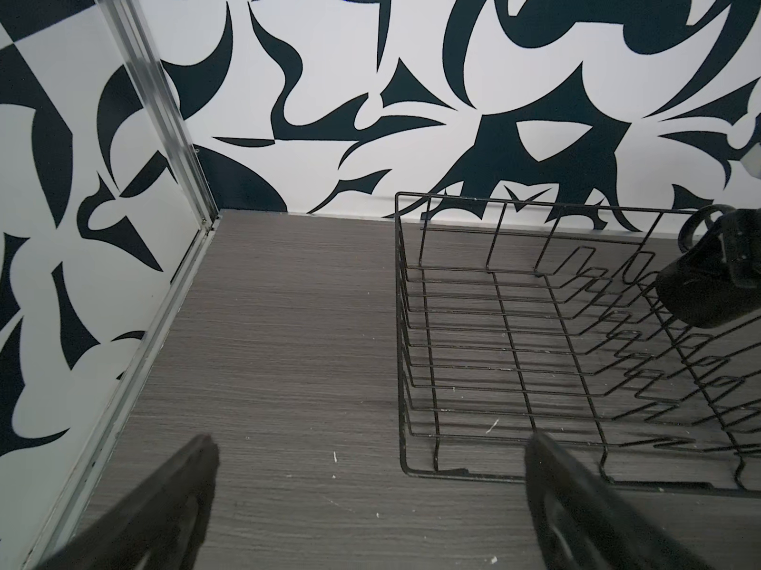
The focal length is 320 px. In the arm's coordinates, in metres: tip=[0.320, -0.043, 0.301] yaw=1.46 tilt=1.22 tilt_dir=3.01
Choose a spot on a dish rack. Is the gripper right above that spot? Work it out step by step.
Dish rack: at (541, 341)
Where the gripper would land: (354, 545)
Error right in the picture: about 0.258 m
Error up in the picture: about 0.210 m
Picture right, in the arm's axes = (cos(yaw), sin(yaw)) = (cos(1.46), sin(1.46)) = (0.111, 0.994)
Picture up, in the arm's axes = (-sin(yaw), cos(yaw)) = (-0.994, 0.111)
Move = error right * picture right + error up * picture up = 0.258 * (0.111, 0.994) + 0.210 * (-0.994, 0.111) = (-0.180, 0.280) m
Goal = tip + move = (0.320, -0.043) + (-0.180, 0.280) = (0.140, 0.237) m
Distance to move = sqrt((-0.180)^2 + 0.280^2) = 0.333 m
Lined up (within 0.02 m)? 0.333 >= 0.02, so no
